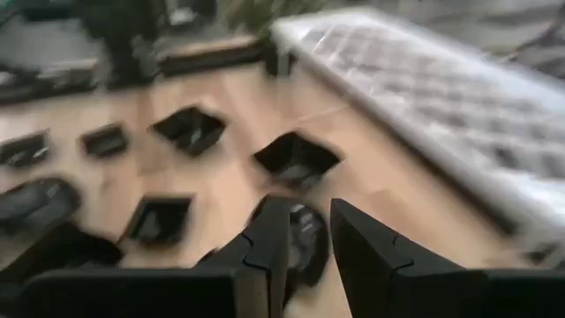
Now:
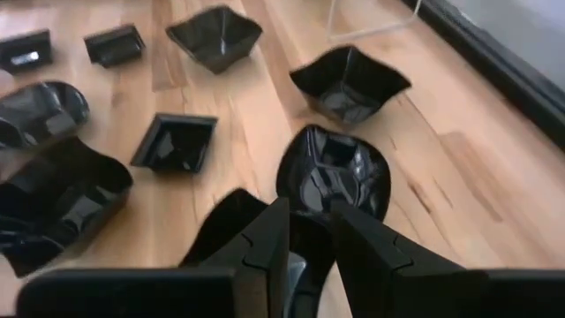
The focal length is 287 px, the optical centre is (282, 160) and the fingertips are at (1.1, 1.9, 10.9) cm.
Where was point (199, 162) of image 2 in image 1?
[179, 233]
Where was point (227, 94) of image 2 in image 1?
[202, 174]
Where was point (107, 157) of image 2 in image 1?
[96, 238]
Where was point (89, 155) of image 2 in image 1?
[82, 237]
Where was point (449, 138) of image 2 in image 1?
[380, 194]
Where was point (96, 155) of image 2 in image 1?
[87, 236]
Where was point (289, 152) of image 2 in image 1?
[253, 217]
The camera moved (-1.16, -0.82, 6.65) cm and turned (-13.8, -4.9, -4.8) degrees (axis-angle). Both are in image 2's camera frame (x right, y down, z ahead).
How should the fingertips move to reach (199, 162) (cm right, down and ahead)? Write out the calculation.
In image 1: (179, 233)
Lens distortion: small
Without the rotation = (179, 233) rotated by (13.8, 4.9, 4.8) degrees = (206, 154)
Disparity in y = 154 - 162 = -8 px, too small to triangulate
Depth by eye ~ 25.0 cm
Right of the camera = (x - centre x) * depth / focal length = (199 - 282) * 25.0 / 287 = -7.2 cm
Down from the camera = (y - centre y) * depth / focal length = (162 - 160) * 25.0 / 287 = 0.2 cm
From the fingertips = (right, down, depth) - fingertips = (-7.2, 0.2, 25.0) - (1.1, 1.9, 10.9) = (-8.3, -1.7, 14.1) cm
Between the fingers? no
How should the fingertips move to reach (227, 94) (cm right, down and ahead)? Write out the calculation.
In image 1: (202, 174)
Lens distortion: small
Without the rotation = (202, 174) rotated by (13.8, 4.9, 4.8) degrees = (229, 99)
Disparity in y = 99 - 94 = 5 px, too small to triangulate
Depth by eye ~ 31.0 cm
Right of the camera = (x - centre x) * depth / focal length = (227 - 282) * 31.0 / 287 = -5.9 cm
Down from the camera = (y - centre y) * depth / focal length = (94 - 160) * 31.0 / 287 = -7.1 cm
From the fingertips = (right, down, depth) - fingertips = (-5.9, -7.1, 31.0) - (1.1, 1.9, 10.9) = (-7.0, -9.0, 20.1) cm
Between the fingers? no
